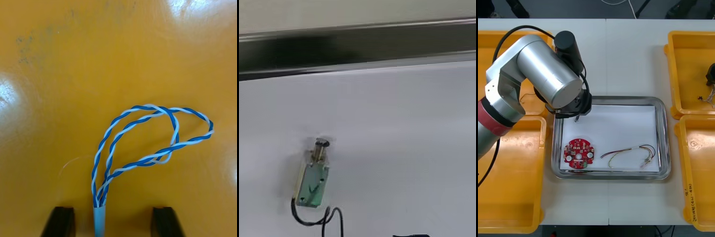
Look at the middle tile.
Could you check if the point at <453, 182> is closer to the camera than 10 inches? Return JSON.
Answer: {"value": true}
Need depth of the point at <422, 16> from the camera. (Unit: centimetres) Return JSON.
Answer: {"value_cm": 15.0}
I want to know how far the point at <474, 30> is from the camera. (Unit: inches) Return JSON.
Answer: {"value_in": 4.9}
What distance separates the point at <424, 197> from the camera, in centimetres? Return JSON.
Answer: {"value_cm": 18.0}
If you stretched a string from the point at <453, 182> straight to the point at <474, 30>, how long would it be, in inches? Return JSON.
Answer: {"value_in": 3.2}
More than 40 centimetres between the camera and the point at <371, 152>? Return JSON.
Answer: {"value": false}
